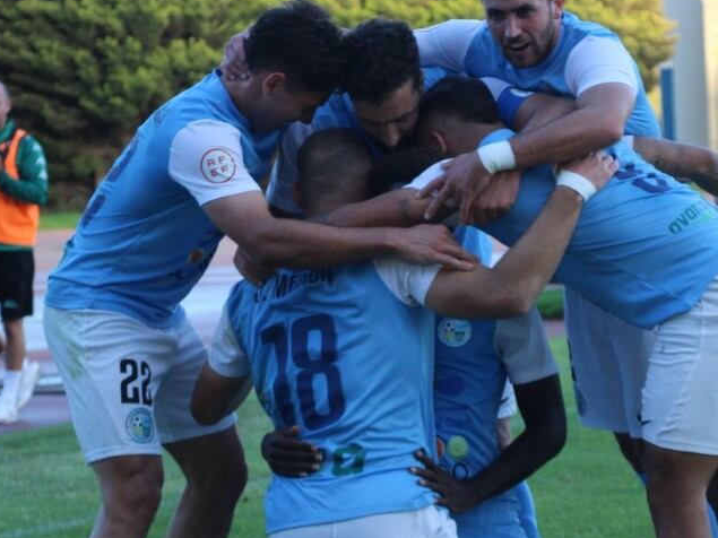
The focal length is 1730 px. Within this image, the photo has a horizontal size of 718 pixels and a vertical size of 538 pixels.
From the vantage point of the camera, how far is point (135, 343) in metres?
4.97

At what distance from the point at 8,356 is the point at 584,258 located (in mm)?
7761

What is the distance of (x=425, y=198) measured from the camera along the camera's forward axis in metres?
4.31

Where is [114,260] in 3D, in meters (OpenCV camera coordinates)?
(-0.70, -0.02, 5.00)

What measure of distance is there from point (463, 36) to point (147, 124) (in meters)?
1.00

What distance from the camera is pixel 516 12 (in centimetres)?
479

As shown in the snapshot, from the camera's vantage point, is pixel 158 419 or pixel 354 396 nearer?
pixel 354 396

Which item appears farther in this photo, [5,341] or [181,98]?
[5,341]

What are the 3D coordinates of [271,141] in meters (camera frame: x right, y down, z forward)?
(-0.25, -0.36, 4.93)

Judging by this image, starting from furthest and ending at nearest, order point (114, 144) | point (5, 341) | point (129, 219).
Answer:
point (114, 144) > point (5, 341) > point (129, 219)

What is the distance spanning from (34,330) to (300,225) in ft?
43.0

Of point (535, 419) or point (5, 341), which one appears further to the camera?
point (5, 341)

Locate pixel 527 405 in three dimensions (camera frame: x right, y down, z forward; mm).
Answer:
(460, 372, 4706)

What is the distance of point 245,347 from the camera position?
182 inches

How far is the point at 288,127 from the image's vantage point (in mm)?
4928

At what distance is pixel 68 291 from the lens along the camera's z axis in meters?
5.03

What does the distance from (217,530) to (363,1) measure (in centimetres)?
5624

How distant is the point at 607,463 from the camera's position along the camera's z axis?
8.97 metres

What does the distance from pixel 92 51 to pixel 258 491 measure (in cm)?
4219

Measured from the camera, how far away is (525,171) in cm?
438

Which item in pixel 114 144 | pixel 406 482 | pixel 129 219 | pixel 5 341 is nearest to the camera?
pixel 406 482

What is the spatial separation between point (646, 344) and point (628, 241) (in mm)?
532

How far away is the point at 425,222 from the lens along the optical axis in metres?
4.35
